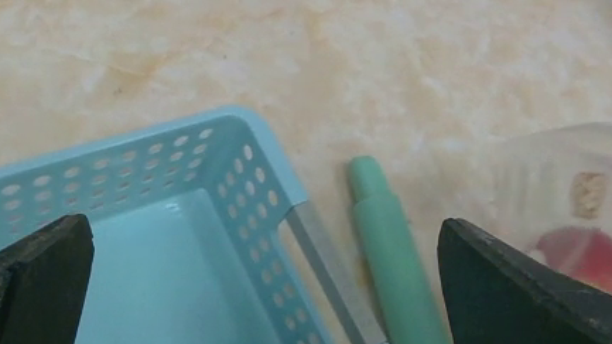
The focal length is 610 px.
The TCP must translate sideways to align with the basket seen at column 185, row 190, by 0.047 meters to the left.
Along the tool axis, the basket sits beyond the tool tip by 0.152 meters.
